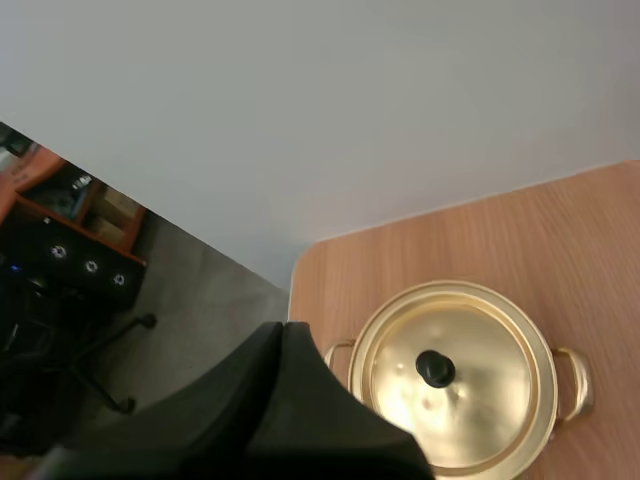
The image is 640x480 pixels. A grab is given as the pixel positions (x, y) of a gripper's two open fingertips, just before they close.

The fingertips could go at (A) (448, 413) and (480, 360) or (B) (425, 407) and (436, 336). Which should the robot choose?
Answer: B

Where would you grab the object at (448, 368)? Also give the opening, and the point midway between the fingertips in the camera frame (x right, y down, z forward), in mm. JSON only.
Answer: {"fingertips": [[424, 397], [455, 347]], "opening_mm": 48, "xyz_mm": [93, 110, 319]}

